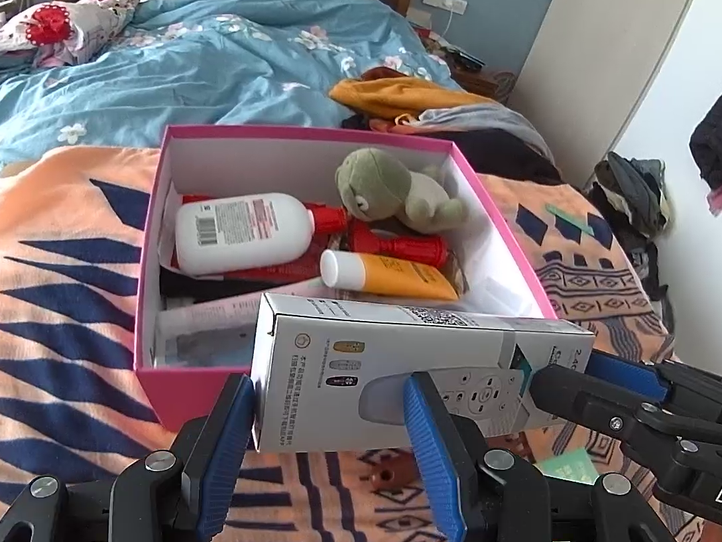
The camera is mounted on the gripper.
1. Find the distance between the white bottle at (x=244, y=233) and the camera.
33.2 cm
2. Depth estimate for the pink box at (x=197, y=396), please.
22.5 cm
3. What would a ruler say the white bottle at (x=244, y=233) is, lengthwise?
14.9 cm
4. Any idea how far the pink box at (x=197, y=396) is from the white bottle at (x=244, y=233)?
15.1 cm
